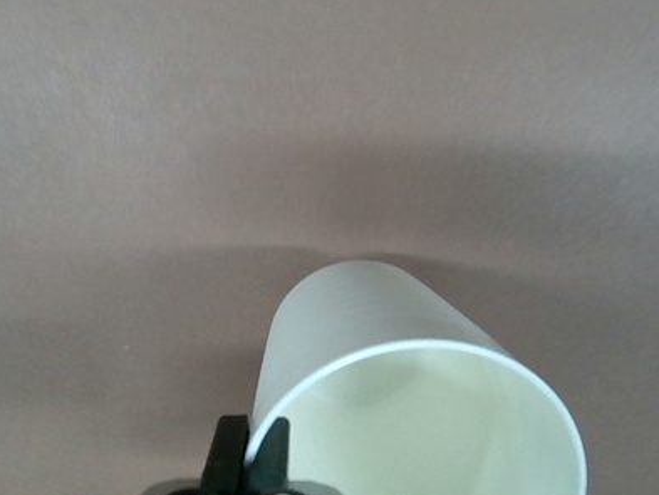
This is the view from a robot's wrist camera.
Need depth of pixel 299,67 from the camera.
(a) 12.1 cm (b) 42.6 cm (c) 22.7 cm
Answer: (c) 22.7 cm
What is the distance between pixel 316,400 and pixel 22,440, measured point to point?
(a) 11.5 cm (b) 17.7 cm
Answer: (a) 11.5 cm
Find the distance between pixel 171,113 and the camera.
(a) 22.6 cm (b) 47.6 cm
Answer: (a) 22.6 cm
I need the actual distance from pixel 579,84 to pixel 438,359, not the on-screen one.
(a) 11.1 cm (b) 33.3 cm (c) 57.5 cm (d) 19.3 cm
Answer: (a) 11.1 cm
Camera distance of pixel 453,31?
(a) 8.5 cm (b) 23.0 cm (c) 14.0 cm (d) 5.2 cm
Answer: (b) 23.0 cm
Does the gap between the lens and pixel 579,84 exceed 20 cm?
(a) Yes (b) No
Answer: (a) Yes
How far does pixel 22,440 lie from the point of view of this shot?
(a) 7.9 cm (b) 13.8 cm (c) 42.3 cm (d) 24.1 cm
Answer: (d) 24.1 cm
